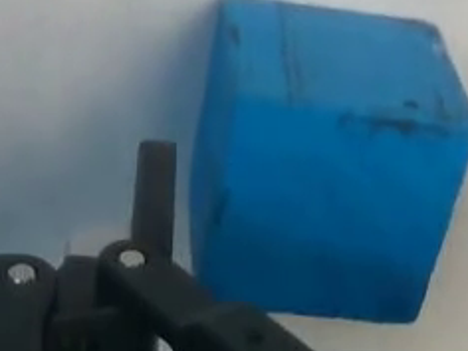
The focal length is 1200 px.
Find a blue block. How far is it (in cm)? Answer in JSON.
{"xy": [336, 129], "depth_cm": 23.1}
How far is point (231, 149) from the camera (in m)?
0.232
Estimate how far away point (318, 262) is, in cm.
24.8
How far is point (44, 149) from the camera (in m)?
0.288
